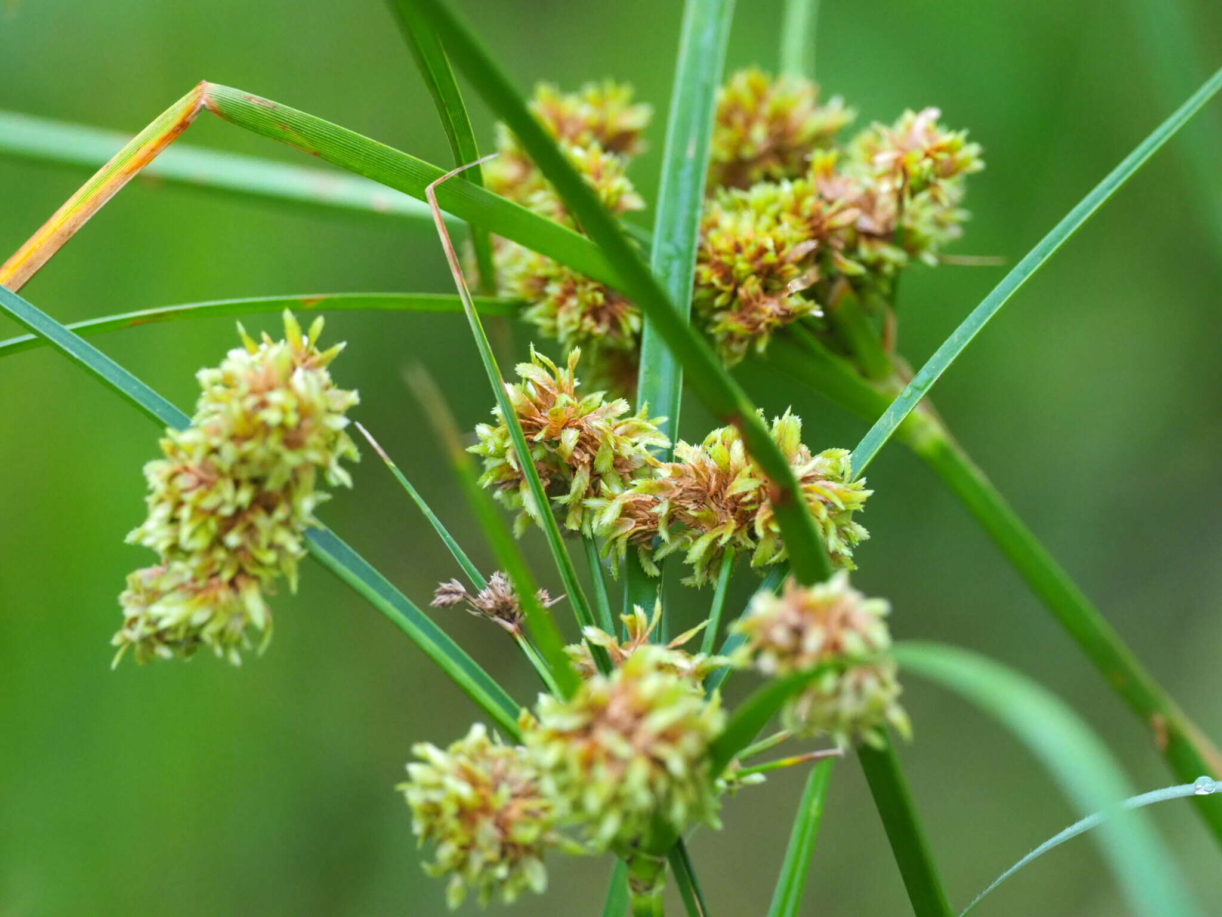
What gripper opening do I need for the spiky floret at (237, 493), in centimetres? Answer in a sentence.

To fit around the spiky floret at (237, 493), the fingers should spread 1.2 cm.

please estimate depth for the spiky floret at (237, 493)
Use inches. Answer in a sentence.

Looking through the camera, the spiky floret at (237, 493) is about 3.7 in away.

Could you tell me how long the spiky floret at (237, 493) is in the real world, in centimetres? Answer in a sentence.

The estimate for the length of the spiky floret at (237, 493) is 2.7 cm.

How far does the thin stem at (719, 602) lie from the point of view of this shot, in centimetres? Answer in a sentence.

The thin stem at (719, 602) appears at a camera distance of 10.1 cm.

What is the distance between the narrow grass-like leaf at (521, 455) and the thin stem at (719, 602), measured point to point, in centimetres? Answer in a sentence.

Taking depth into account, the narrow grass-like leaf at (521, 455) and the thin stem at (719, 602) are 1.9 cm apart.

